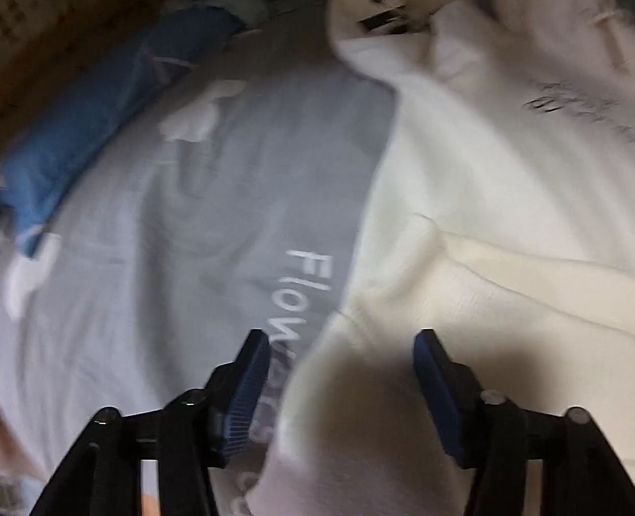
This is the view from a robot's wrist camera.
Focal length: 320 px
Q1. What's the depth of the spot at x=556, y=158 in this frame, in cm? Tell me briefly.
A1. I'd say 17.0 cm.

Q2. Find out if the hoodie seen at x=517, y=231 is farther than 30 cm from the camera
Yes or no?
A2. No.

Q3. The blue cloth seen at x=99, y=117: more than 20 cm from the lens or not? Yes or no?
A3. Yes.

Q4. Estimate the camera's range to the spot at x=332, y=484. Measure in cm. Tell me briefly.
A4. Its depth is about 8.7 cm.

